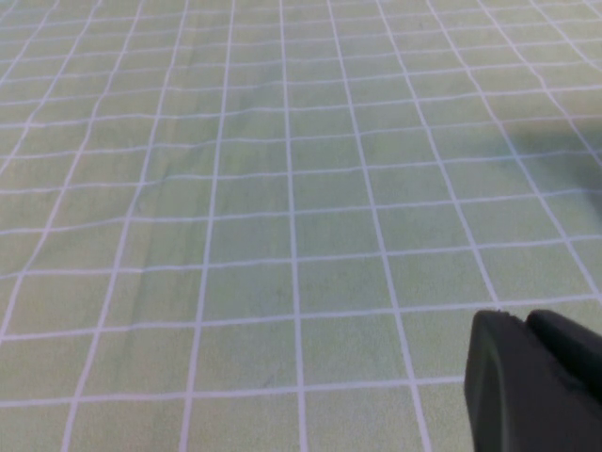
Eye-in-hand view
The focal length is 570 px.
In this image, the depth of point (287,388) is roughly 251mm.
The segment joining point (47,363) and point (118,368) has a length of 34mm.
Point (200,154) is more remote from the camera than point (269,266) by 80mm.
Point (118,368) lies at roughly 263mm from the camera.
